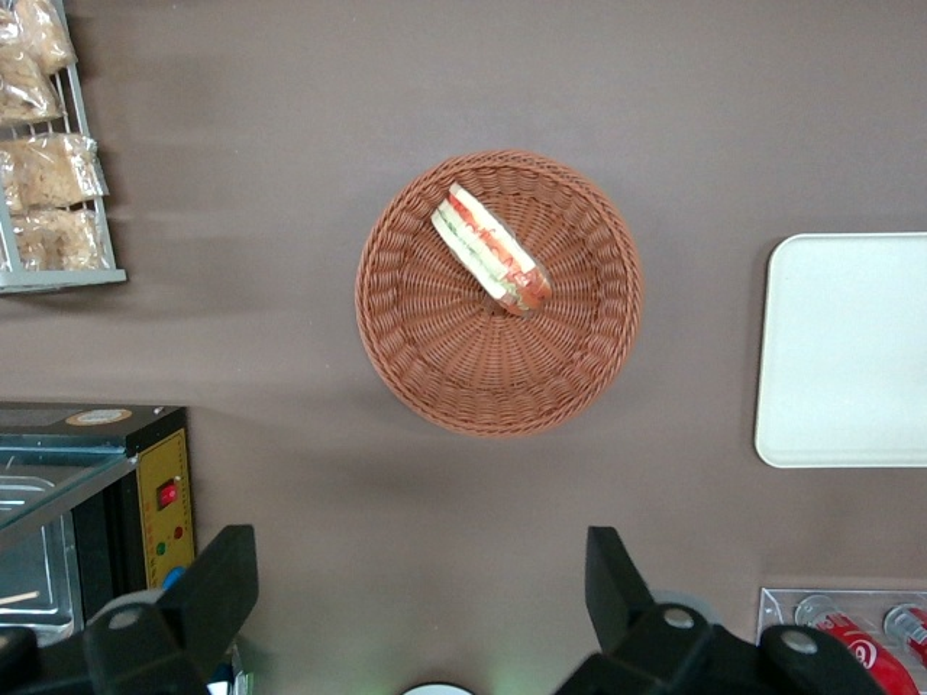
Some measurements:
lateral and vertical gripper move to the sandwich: Right 38mm, then up 87mm
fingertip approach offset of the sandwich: 370mm
